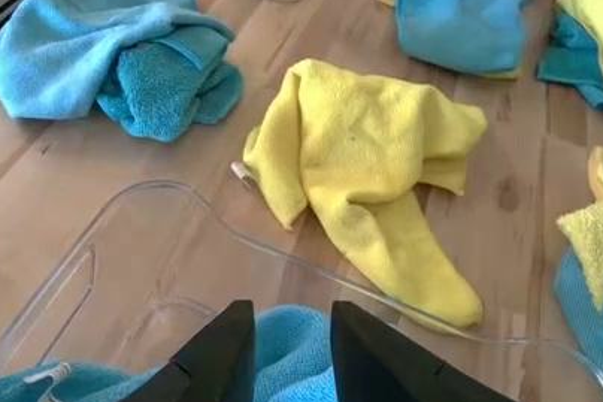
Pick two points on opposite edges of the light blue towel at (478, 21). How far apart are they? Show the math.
True span ~ 12.4 cm
Endpoints: (396, 21), (523, 21)
Span in pixels = 523 - 396 = 127 px
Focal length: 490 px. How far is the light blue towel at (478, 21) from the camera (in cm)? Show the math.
Depth = focal length * true span / span in pixels = 490 * 12.4 / 127 = 47.8 cm
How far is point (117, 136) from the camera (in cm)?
40.0
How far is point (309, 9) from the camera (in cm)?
52.9
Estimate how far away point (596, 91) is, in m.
0.488
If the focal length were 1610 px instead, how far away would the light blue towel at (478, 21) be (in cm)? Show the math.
Depth = focal length * true span / span in pixels = 1610 * 12.4 / 127 = 157.2 cm
